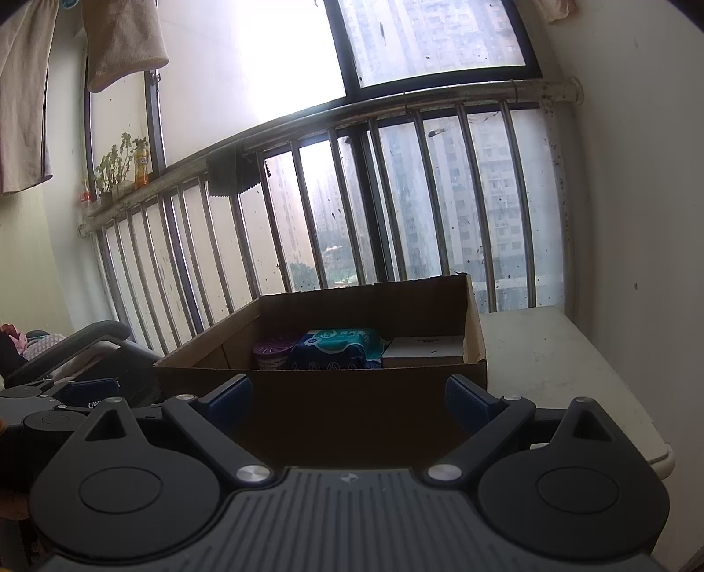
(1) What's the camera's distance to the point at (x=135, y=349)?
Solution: 55.1cm
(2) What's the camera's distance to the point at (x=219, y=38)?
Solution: 91.8cm
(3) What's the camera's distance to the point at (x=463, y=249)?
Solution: 89.9cm
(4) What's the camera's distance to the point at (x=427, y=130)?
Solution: 81.9cm
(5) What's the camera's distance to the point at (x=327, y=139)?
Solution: 89.3cm
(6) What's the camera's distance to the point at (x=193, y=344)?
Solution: 35.0cm
